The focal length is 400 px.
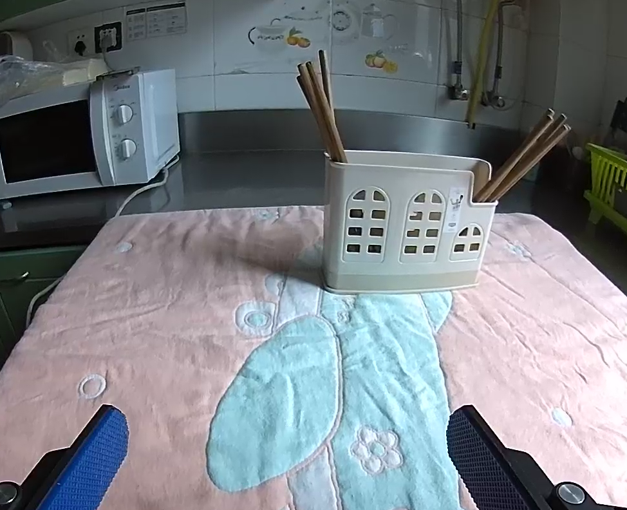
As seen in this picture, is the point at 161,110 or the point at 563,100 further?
the point at 563,100

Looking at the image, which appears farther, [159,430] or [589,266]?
[589,266]

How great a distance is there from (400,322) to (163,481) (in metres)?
0.265

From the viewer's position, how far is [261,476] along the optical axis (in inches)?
9.09

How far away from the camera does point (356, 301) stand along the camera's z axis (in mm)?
422

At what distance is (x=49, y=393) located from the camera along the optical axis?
0.270m

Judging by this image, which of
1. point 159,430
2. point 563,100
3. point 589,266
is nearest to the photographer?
point 159,430

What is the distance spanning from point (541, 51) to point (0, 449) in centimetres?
148.5

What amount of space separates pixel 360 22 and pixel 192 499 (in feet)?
3.858

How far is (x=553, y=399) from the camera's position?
0.295 m

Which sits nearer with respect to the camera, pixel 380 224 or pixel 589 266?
pixel 380 224

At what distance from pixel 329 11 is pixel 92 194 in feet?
2.636

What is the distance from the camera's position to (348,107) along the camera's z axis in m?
1.126

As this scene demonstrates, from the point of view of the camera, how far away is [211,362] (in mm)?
325

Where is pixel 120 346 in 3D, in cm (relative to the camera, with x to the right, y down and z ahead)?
(-18.1, 8.3, 33.3)

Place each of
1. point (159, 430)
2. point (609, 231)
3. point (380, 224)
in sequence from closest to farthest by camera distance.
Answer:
point (159, 430) < point (380, 224) < point (609, 231)

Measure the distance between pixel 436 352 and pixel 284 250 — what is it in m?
0.246

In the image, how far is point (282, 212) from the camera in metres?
0.641

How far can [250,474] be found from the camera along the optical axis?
0.231 metres

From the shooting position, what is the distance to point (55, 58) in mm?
828

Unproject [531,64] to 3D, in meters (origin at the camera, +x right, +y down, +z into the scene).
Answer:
(0.713, -0.638, 1.049)

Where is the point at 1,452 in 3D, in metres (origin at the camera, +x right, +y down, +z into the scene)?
(-0.241, 0.147, 0.207)

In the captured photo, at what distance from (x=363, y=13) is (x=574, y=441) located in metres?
1.134
